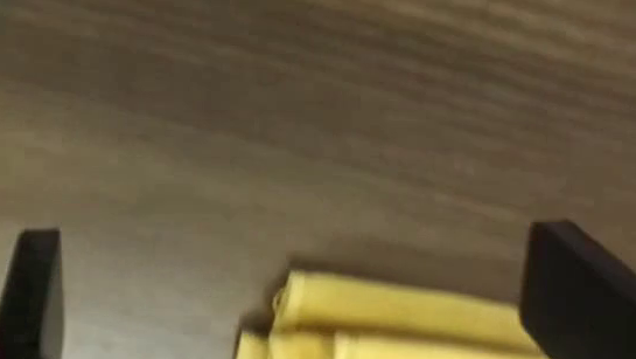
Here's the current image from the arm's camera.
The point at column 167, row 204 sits 25.5 cm from the camera.
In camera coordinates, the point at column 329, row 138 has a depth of 25.0 cm.
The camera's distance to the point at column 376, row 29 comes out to 23.6 cm.
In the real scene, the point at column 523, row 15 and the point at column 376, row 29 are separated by 3.8 cm, point to point.
